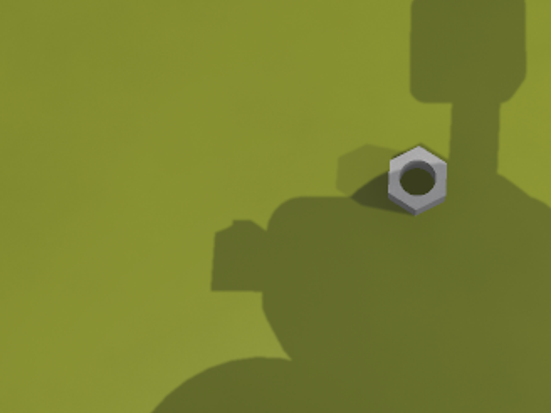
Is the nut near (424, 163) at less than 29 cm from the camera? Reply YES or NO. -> YES.
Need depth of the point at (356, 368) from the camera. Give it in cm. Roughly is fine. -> 23
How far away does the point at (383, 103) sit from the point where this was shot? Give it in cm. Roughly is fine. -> 24
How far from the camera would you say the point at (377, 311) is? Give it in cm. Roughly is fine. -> 23
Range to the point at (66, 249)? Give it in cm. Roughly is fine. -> 25
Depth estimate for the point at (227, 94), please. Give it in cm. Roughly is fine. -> 25
